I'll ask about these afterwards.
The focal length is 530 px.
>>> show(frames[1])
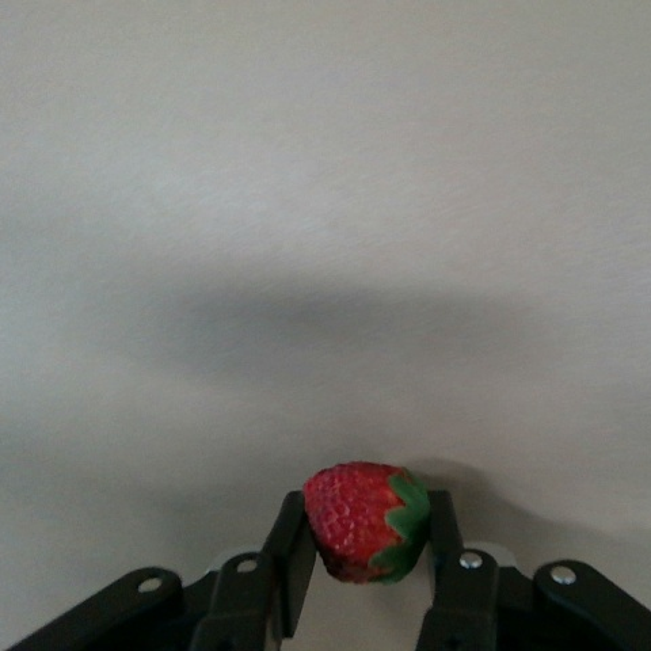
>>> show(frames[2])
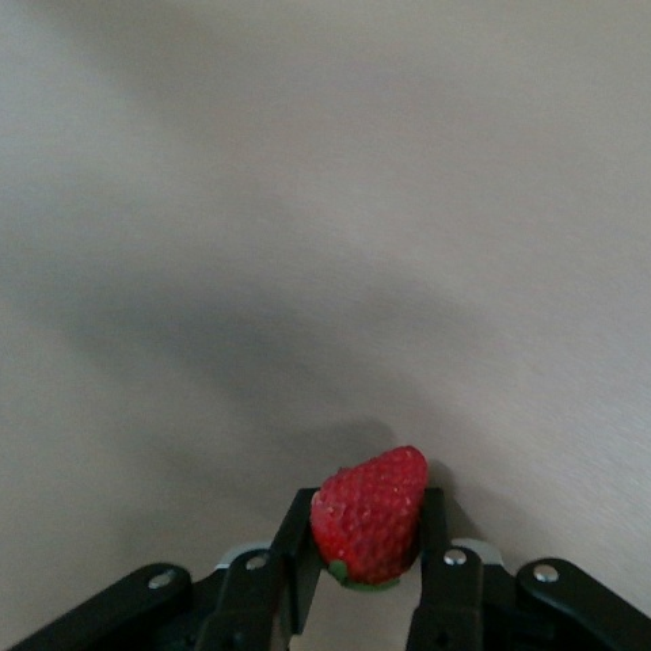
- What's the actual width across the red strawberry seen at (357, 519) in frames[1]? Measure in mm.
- roughly 32 mm
